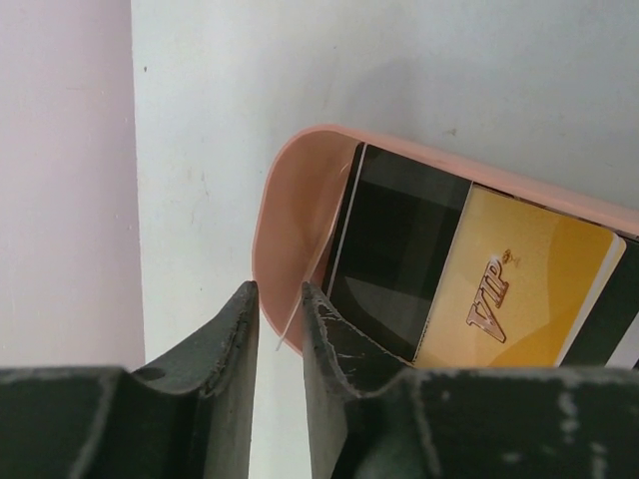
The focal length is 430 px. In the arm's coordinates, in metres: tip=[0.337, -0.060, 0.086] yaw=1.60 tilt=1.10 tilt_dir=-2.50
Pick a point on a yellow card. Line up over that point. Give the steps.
Yellow card: pixel (532, 259)
Spot straight below the gripper: (364, 277)
Offset right in the image ≈ 0.062 m
Offset up in the image ≈ 0.012 m
Image right, in the arm's axes = (cos(yaw), sin(yaw)) = (cos(1.60), sin(1.60)) = (-0.029, 1.000)
Image up, in the arm's axes = (-sin(yaw), cos(yaw)) = (-1.000, -0.029)
Move = offset right * image right + offset up * image up = 0.062 * (-0.029, 1.000) + 0.012 * (-1.000, -0.029) = (-0.014, 0.062) m
Target = tip + move = (0.337, -0.060) + (-0.014, 0.062) = (0.323, 0.002) m
Distance to move = sqrt((-0.014)^2 + 0.062^2) = 0.064 m
Lined up to begin with (within 0.02 m)? 0.064 >= 0.02, so no
